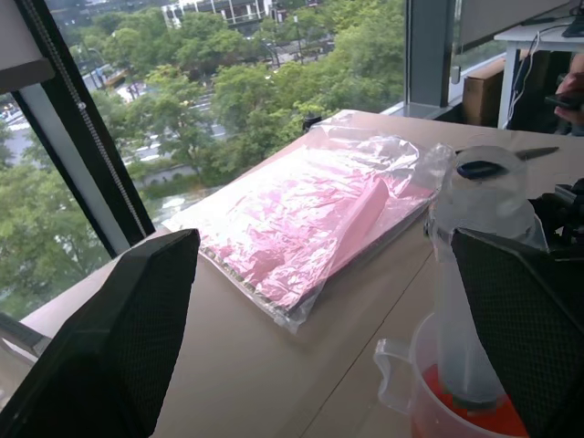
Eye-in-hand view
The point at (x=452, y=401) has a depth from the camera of 205mm.
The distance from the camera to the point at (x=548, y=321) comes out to 64mm.
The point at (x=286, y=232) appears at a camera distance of 483mm.
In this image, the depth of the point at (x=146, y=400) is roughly 65mm.
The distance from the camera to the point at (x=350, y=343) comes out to 357mm.
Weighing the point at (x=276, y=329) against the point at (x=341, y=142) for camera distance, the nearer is the point at (x=276, y=329).
